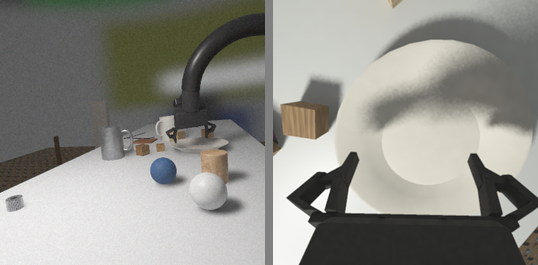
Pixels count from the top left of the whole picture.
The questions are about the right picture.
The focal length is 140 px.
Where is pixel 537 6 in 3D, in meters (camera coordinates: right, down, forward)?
(0.119, -0.113, 0.123)

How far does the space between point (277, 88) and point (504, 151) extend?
0.246 meters

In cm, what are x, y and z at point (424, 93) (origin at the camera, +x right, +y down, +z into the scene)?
(2.0, -3.9, 14.3)

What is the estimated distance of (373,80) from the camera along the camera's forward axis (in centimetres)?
12.5

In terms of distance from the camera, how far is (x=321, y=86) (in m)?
0.146

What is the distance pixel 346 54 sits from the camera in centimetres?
13.7

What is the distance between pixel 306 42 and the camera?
5.26 inches

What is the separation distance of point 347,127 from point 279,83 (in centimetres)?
8.2

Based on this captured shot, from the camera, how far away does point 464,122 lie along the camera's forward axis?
15.4cm

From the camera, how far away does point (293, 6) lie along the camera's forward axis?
0.125 meters

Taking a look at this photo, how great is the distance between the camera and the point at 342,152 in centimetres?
14.5

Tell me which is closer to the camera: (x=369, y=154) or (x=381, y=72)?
(x=381, y=72)

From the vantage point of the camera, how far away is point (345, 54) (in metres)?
0.137

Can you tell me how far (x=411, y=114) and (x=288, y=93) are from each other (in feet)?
0.412

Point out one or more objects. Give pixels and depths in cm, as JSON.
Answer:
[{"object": "block", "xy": [304, 120], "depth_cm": 13.2}, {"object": "plate", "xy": [432, 127], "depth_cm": 15.5}]

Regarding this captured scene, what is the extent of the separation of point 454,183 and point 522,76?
13.9cm
